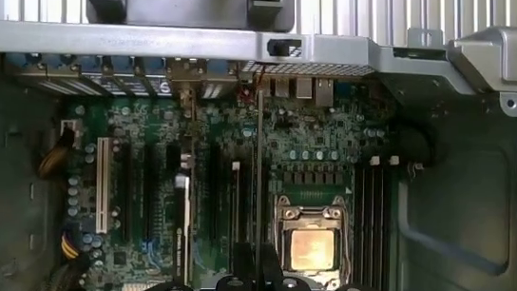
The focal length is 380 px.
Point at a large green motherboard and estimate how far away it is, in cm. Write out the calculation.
Position in the image: (129, 140)
Edges: (65, 206), (352, 190)
Apparent size = sqrt((352 - 65)**2 + (206 - 190)**2) = 287 px
Physical size ~ 27.5 cm
Depth = focal length * physical size / apparent size = 380 * 27.5 / 287 = 36.4 cm
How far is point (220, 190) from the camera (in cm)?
35.8
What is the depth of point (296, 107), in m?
0.37
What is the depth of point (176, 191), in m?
0.28
